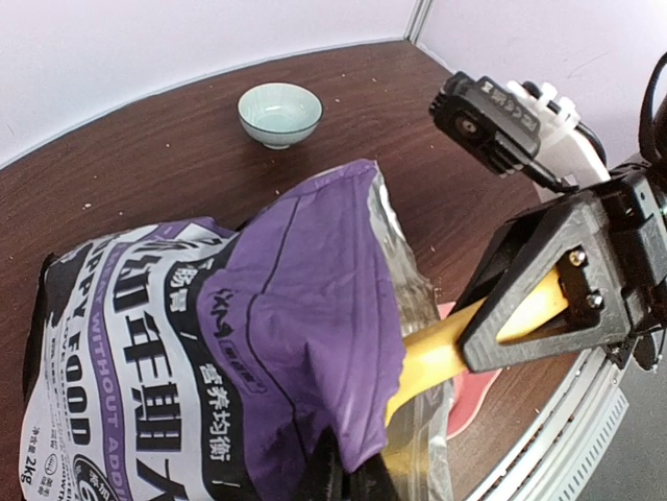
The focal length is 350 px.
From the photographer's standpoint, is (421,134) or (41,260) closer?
(41,260)

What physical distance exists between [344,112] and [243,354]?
50.5 centimetres

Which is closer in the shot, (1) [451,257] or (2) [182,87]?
(1) [451,257]

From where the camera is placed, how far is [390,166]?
1.605 feet

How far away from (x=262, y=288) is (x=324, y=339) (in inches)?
1.36

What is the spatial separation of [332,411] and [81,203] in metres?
0.454

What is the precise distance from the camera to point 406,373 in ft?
0.437

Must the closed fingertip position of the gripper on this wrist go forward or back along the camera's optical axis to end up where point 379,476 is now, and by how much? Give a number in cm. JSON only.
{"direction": "back", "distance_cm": 2.6}

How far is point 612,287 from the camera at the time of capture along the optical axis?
0.389ft

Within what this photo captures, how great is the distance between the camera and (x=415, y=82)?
62.7 cm

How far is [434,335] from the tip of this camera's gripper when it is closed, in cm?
6.1

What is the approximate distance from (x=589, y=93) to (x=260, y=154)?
621 mm

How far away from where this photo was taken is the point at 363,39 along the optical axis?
2.254ft

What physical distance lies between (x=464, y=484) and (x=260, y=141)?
18.42 inches

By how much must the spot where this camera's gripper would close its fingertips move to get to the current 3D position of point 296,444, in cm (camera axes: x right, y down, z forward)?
(-1.5, 0.3, 0.4)

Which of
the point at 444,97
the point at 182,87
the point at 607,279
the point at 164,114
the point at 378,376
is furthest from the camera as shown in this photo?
the point at 182,87

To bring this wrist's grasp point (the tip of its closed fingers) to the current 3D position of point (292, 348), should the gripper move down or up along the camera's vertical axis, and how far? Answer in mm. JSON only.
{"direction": "up", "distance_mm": 30}

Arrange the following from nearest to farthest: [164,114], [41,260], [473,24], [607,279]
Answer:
1. [607,279]
2. [41,260]
3. [164,114]
4. [473,24]

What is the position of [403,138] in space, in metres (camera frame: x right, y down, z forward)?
(0.097, -0.194, 0.528)

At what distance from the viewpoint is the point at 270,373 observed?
10.1cm

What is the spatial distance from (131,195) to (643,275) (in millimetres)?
487

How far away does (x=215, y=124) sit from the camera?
0.466 meters

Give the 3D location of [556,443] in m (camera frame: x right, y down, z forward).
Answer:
(0.261, 0.222, 0.337)

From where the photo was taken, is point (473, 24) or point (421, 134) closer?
point (421, 134)

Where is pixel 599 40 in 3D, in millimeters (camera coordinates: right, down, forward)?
(474, -406, 438)

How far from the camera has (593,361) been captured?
0.402m

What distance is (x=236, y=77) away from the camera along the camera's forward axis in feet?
1.739
